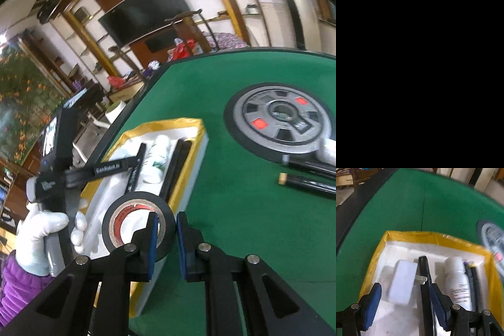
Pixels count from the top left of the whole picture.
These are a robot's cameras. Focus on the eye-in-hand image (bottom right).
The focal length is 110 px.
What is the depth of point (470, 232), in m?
0.23
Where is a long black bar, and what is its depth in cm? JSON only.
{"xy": [425, 294], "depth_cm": 12.6}
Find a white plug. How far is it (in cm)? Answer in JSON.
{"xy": [403, 281], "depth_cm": 11.0}
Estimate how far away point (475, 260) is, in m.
0.16
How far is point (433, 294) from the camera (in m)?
0.10
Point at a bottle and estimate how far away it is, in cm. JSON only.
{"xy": [458, 281], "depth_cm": 12.9}
